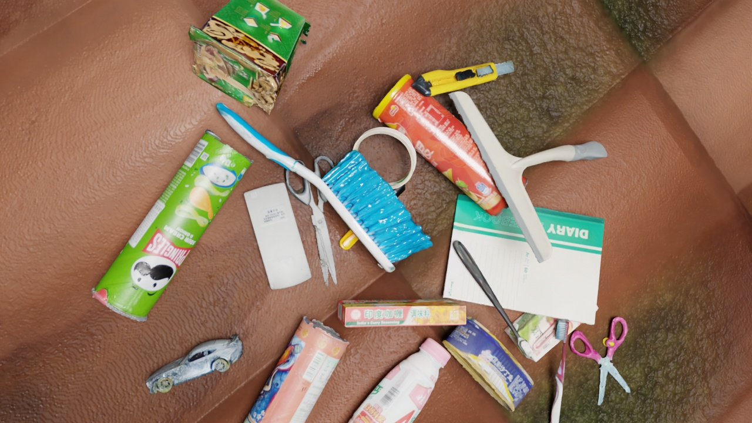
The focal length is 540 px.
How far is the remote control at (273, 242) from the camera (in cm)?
70.6
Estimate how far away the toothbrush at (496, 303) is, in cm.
72.1
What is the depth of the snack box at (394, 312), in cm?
70.4
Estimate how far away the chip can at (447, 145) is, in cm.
71.7
